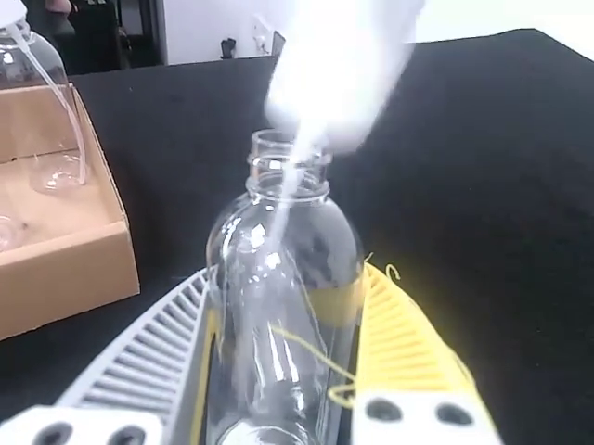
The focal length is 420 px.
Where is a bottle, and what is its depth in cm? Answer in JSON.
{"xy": [285, 297], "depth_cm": 10.3}
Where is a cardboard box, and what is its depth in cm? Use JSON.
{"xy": [72, 266], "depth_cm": 22.4}
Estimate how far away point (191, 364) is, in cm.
9.2
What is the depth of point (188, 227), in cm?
30.2
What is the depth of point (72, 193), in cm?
31.6
